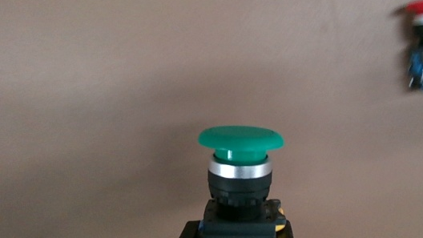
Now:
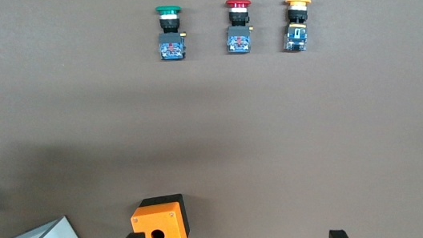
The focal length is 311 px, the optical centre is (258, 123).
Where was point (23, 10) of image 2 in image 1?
[79, 94]
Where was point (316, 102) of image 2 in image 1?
out of view
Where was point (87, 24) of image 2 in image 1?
[177, 93]
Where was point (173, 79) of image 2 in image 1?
[324, 149]
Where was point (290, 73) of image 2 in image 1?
out of view
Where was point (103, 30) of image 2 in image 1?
[203, 97]
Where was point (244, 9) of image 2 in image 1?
out of view
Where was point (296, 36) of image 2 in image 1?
out of view
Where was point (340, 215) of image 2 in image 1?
out of view
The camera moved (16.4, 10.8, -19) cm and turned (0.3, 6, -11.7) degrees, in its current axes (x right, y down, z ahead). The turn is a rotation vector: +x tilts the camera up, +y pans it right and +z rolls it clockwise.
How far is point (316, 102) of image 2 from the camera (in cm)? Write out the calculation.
Match in image 1: out of view, so can't triangulate
Depth by eye: about 52.3 cm
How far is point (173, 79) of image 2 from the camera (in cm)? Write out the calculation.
Match in image 1: (324, 149)
Lens distortion: small
Corrected for the turn = (324, 149) rotated by (-0.3, -6, 11.7) degrees = (284, 160)
Parallax in x = 284 - 173 = 111 px
Pixels from centre = 284 - 258 = 26 px
Depth = (focal length * move right - pixels from centre * move ahead) / parallax = (311 * 16.4 - 26 * (-19)) / 111 = (5100.4 - (-494)) / 111 = 5594.4 / 111 = 50.4 cm
